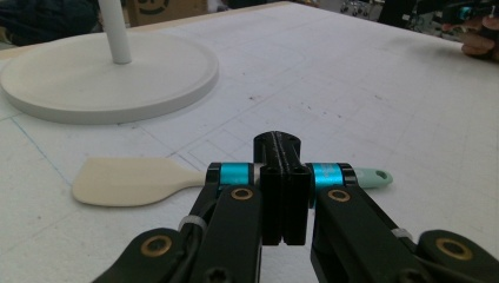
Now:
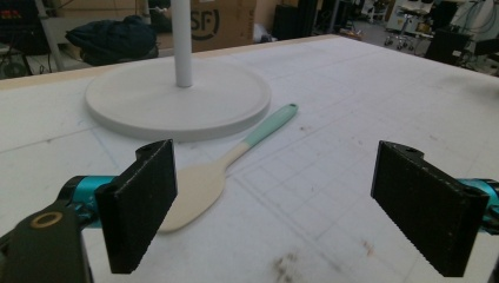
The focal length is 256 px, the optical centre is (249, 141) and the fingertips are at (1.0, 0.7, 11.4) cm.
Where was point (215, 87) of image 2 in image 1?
[158, 62]
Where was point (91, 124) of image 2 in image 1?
[11, 112]
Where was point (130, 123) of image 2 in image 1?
[57, 107]
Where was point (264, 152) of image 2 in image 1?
[211, 125]
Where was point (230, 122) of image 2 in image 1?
[173, 97]
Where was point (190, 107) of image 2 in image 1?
[128, 85]
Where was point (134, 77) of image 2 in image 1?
[63, 56]
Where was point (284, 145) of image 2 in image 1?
[232, 116]
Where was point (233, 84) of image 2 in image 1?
[178, 57]
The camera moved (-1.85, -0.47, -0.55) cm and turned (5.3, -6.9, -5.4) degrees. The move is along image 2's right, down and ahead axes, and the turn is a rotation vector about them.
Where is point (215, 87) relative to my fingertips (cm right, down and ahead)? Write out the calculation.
In image 1: (158, 62)
Lens distortion: small
Without the rotation = (158, 62) rotated by (-5.3, 6.9, 5.4) degrees = (199, 83)
Shift in x = 199 − 215 = -16 px
Pixels from centre = 199 − 249 = -50 px
Depth = (focal length × move right − pixels from centre × move ahead) ÷ shift = (256 × (-1.85) − (-50) × (-0.55)) ÷ (-16) = (-473.6 − 27.5) ÷ (-16) = -501.1 ÷ (-16) = 31.3 cm
Right of the camera = (x − centre x) × depth ÷ focal length = (215 − 249) × 31.3 ÷ 256 = -4.2 cm
Down from the camera = (y − centre y) × depth ÷ focal length = (87 − 141) × 31.3 ÷ 256 = -6.6 cm
Offset = (right, down, depth) − fingertips = (-4.2, -6.6, 31.3) − (1.0, 0.7, 11.4) = (-5.2, -7.3, 19.9) cm
Between the fingers? no
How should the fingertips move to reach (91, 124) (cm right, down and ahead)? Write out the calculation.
In image 1: (11, 112)
Lens distortion: small
Without the rotation = (11, 112) rotated by (-5.3, 6.9, 5.4) degrees = (67, 119)
Shift in x = 67 − 91 = -24 px
Pixels from centre = 67 − 249 = -182 px
Depth = (focal length × move right − pixels from centre × move ahead) ÷ shift = (256 × (-1.85) − (-182) × (-0.55)) ÷ (-24) = (-473.6 − 100.1) ÷ (-24) = -573.7 ÷ (-24) = 23.9 cm
Right of the camera = (x − centre x) × depth ÷ focal length = (91 − 249) × 23.9 ÷ 256 = -14.8 cm
Down from the camera = (y − centre y) × depth ÷ focal length = (124 − 141) × 23.9 ÷ 256 = -1.6 cm
Offset = (right, down, depth) − fingertips = (-14.8, -1.6, 23.9) − (1.0, 0.7, 11.4) = (-15.8, -2.3, 12.5) cm
Between the fingers? no
